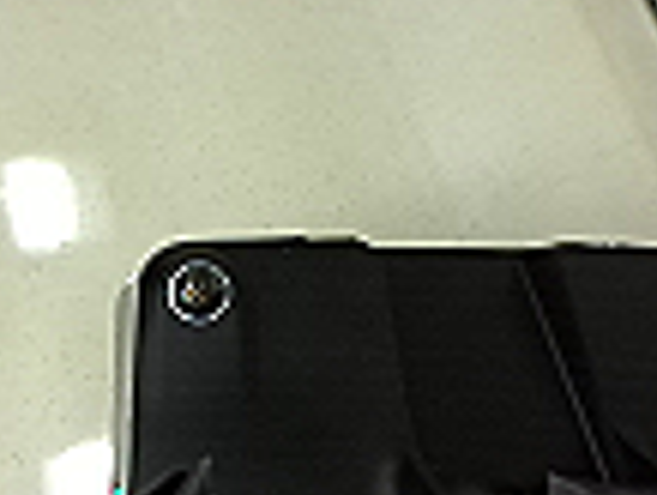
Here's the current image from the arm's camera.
- Tell me how far into the scene the point at (340, 3) sits, measured from the camera. Roughly is fine.
- Roughly 101cm
- What's the camera depth reading for the point at (617, 328)? Roughly is fine.
- Roughly 55cm
- At what distance from the camera does the point at (617, 141) appear? Roughly is fine.
- Roughly 109cm
- Depth-wise, which is further back, the point at (569, 111) or the point at (33, 286)?
- The point at (569, 111)
